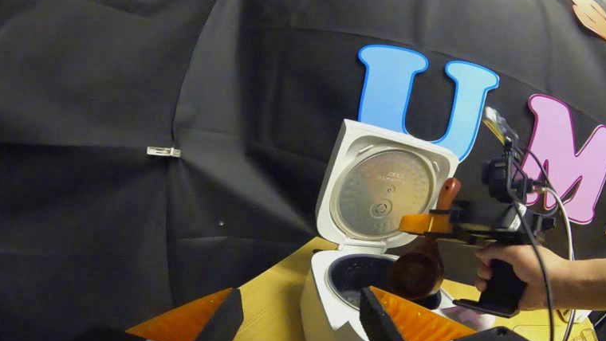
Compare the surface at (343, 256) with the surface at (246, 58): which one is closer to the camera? Between the surface at (343, 256) and the surface at (246, 58), the one more in the foreground is the surface at (343, 256).
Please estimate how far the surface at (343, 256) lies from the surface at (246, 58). A straight line from the surface at (343, 256) to the surface at (246, 58) would be 65 cm long.
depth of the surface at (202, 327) From where the picture was taken, the surface at (202, 327) is about 9 cm away.
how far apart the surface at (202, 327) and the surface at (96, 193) As the crow flies, the surface at (202, 327) to the surface at (96, 193) is 59 cm.
